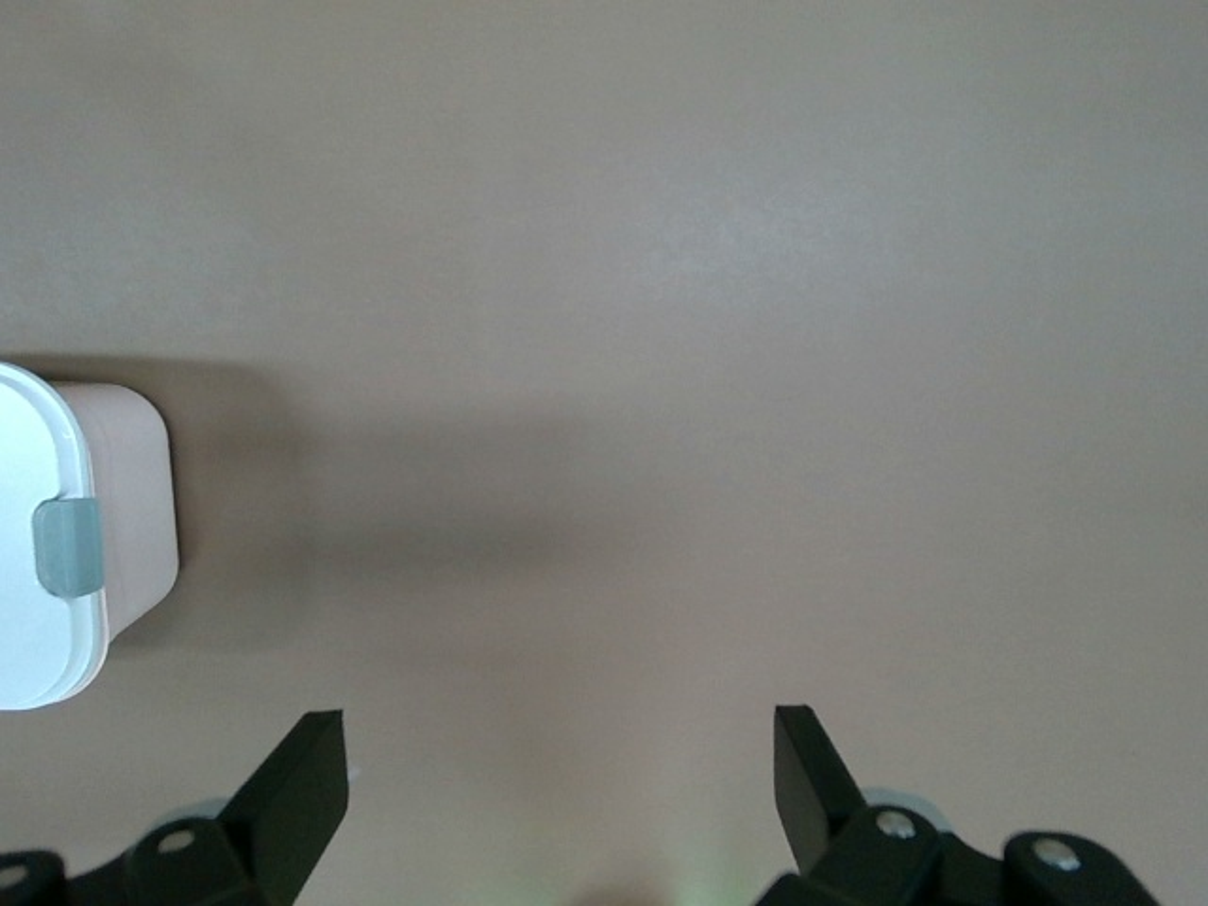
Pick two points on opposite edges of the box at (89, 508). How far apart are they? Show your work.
Physical size ≈ 21.1 cm
Endpoints: (89, 384), (89, 682)
Size in pixels = 682 − 384 = 298 px
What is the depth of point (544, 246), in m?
0.576
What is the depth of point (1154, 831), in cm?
65.7
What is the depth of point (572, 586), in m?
0.630
